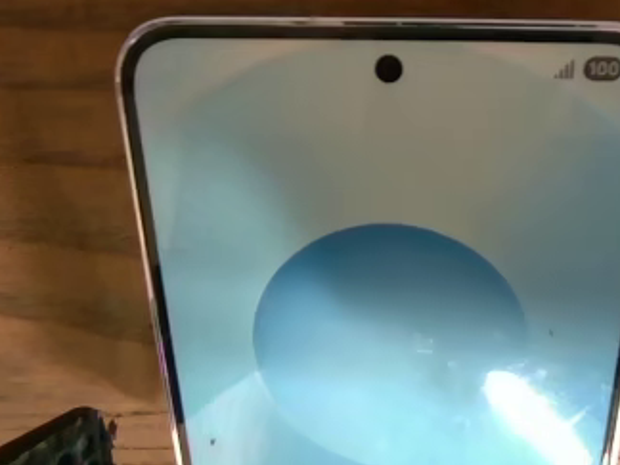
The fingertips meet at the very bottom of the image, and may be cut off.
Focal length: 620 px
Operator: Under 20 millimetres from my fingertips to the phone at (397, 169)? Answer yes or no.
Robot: no
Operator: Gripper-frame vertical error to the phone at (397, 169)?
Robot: up by 44 millimetres
